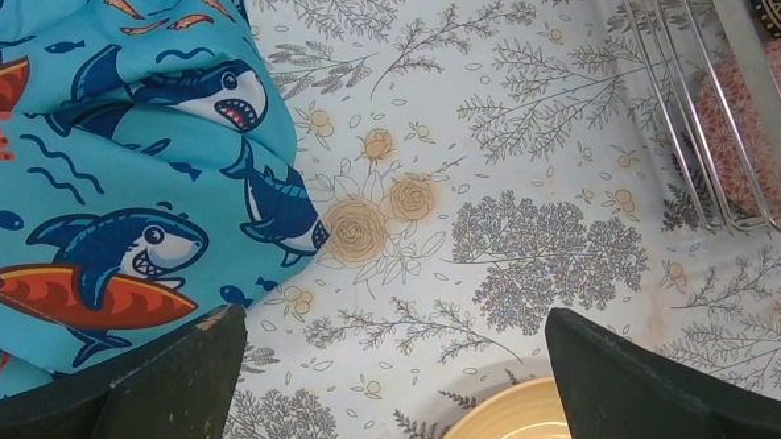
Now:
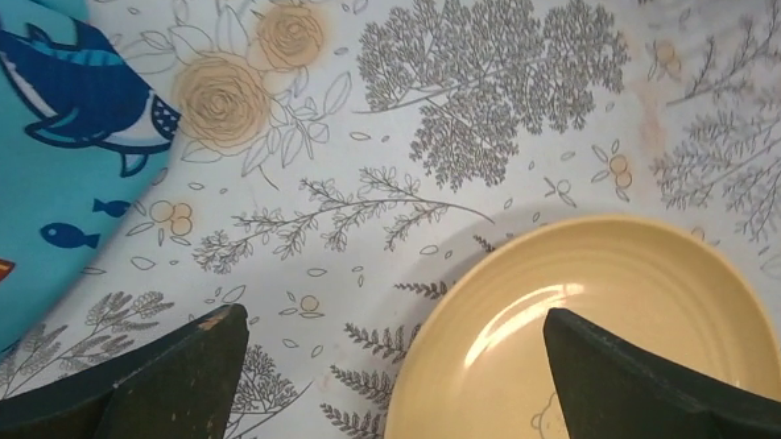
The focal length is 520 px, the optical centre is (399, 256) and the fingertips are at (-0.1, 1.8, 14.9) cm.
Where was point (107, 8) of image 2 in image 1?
[300, 155]
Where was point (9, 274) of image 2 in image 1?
[192, 312]
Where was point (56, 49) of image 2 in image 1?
[275, 182]
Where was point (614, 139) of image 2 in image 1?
[625, 323]
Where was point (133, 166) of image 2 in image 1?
[290, 261]
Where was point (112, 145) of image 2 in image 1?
[283, 245]
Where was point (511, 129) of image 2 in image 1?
[549, 298]
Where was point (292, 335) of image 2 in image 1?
[354, 407]
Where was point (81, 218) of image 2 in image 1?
[247, 286]
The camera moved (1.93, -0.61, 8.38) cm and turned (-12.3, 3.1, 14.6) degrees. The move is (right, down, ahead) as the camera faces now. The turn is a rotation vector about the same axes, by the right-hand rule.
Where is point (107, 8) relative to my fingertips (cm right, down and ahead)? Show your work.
In image 1: (300, 155)
Lens distortion: small
With the camera's turn undone = (300, 155) rotated by (12.3, -3.1, -14.6) degrees = (224, 66)
Parallax in x = 224 − 107 = 117 px
Pixels from centre = 224 − 399 = -175 px
Depth = (focal length × move right − pixels from centre × move ahead) ÷ parallax = (520 × 1.93 − (-175) × 8.38) ÷ 117 = (1003.6 − (-1466.5)) ÷ 117 = 2470.1 ÷ 117 = 21.1 cm
Right of the camera ≈ -12.1 cm
Down from the camera ≈ -10.2 cm
From the fingertips = (right, down, depth) − fingertips = (-12.1, -10.2, 21.1) − (-0.1, 1.8, 14.9) = (-12.0, -12.0, 6.2) cm
If I closed now, would that point be between the fingertips? no
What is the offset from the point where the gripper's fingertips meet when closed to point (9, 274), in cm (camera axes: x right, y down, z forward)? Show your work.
In image 1: (192, 312)
Lens distortion: small
With the camera's turn undone = (192, 312) rotated by (12.3, -3.1, -14.6) degrees = (168, 256)
Parallax in x = 168 − 9 = 159 px
Pixels from centre = 168 − 399 = -231 px
Depth = (focal length × move right − pixels from centre × move ahead) ÷ parallax = (520 × 1.93 − (-231) × 8.38) ÷ 159 = (1003.6 − (-1935.78)) ÷ 159 = 2939.38 ÷ 159 = 18.5 cm
Right of the camera ≈ -14.1 cm
Down from the camera ≈ 0.7 cm
From the fingertips = (right, down, depth) − fingertips = (-14.1, 0.7, 18.5) − (-0.1, 1.8, 14.9) = (-14.0, -1.1, 3.6) cm
If I closed now, would that point be between the fingertips? no
